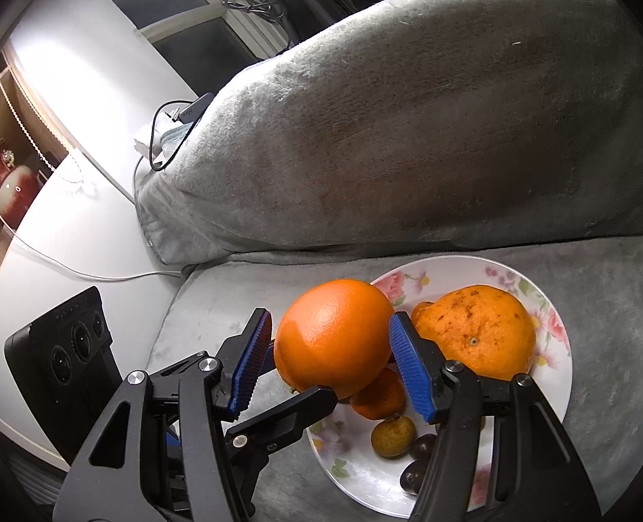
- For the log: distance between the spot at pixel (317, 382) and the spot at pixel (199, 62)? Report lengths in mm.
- 929 mm
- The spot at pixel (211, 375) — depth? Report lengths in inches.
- 2.8 in
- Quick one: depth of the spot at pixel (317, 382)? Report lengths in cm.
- 11.5 cm
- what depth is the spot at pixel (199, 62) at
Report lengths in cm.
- 57.3 cm
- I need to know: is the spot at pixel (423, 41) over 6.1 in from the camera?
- no
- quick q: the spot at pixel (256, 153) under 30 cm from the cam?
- yes
